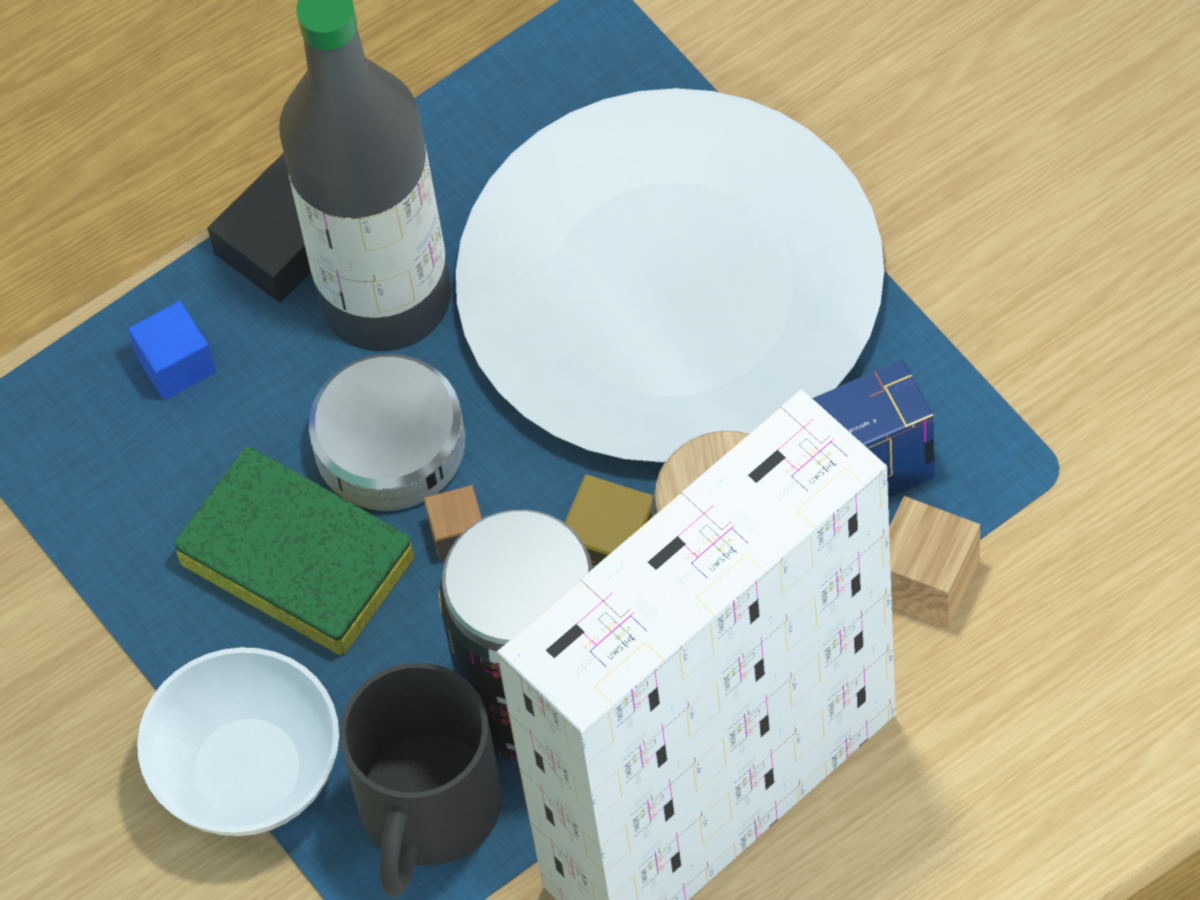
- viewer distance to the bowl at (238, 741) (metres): 2.8
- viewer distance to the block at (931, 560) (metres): 2.7
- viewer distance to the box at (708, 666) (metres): 2.5
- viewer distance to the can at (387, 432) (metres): 2.8
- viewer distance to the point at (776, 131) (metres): 2.9
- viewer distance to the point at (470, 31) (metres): 3.9
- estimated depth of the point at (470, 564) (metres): 2.6
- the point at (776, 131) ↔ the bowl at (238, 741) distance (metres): 0.5
